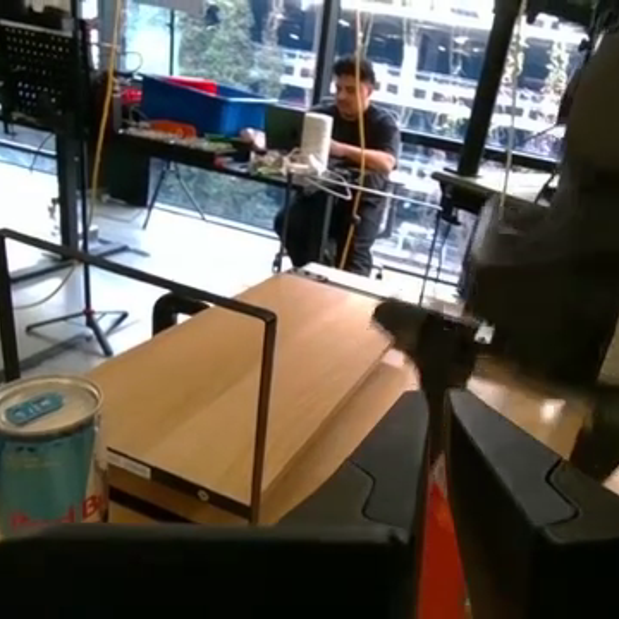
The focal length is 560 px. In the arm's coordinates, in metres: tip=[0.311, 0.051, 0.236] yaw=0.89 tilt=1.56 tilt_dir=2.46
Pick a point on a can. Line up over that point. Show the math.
Can: pixel (40, 418)
Where the gripper would land: below the image
Gap right in the image ≈ -0.153 m
Gap up in the image ≈ 0.131 m
Image right, in the arm's axes = (cos(yaw), sin(yaw)) = (cos(0.89), sin(0.89)) = (0.629, 0.777)
Image up, in the arm's axes = (-sin(yaw), cos(yaw)) = (-0.777, 0.629)
Move = gap right * image right + gap up * image up = -0.153 * (0.629, 0.777) + 0.131 * (-0.777, 0.629) = (-0.198, -0.036) m
New position = tip + move = (0.311, 0.051) + (-0.198, -0.036) = (0.113, 0.015) m
Distance to move = sqrt((-0.198)^2 + (-0.036)^2) = 0.201 m
Already lined up (within 0.02 m)? 0.201 >= 0.02, so no
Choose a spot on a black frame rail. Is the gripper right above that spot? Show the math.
Black frame rail: pixel (165, 478)
Where the gripper would land: below the image
Gap right in the image ≈ -0.118 m
Gap up in the image ≈ 0.212 m
Image right, in the arm's axes = (cos(yaw), sin(yaw)) = (cos(0.89), sin(0.89)) = (0.629, 0.777)
Image up, in the arm's axes = (-sin(yaw), cos(yaw)) = (-0.777, 0.629)
Move = gap right * image right + gap up * image up = -0.118 * (0.629, 0.777) + 0.212 * (-0.777, 0.629) = (-0.239, 0.042) m
New position = tip + move = (0.311, 0.051) + (-0.239, 0.042) = (0.072, 0.093) m
Distance to move = sqrt((-0.239)^2 + 0.042^2) = 0.243 m
Lined up (within 0.02 m)? 0.243 >= 0.02, so no
